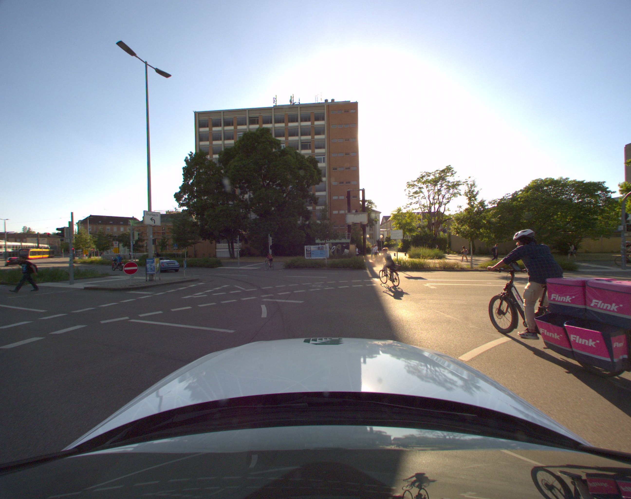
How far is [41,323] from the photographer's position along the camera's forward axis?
554 centimetres

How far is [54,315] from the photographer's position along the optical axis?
246 inches

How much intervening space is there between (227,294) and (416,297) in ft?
22.8

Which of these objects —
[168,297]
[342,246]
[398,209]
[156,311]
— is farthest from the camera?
[398,209]

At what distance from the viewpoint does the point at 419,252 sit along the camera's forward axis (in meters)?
30.0

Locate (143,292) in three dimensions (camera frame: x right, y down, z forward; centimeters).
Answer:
(-754, 187, 1007)

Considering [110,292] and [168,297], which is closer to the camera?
[168,297]

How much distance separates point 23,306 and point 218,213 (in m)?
23.6

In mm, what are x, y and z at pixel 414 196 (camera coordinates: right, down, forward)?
(20304, -10863, 50390)

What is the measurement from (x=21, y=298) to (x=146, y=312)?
748cm

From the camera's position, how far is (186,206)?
36435 millimetres

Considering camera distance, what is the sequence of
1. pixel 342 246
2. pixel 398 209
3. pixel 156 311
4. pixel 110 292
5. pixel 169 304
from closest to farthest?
pixel 156 311 < pixel 169 304 < pixel 110 292 < pixel 342 246 < pixel 398 209

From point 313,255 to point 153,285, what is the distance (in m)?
22.0

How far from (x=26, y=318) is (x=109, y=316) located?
211 centimetres

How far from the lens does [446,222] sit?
156 ft

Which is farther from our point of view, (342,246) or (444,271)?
(342,246)

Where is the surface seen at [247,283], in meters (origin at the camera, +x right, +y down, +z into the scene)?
(-3.75, 1.82, 12.25)

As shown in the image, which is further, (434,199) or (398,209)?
(398,209)

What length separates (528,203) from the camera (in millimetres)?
22184

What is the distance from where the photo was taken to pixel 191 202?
32.3m

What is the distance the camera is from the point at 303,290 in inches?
388

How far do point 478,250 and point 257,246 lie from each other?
31312mm

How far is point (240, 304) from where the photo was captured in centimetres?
732
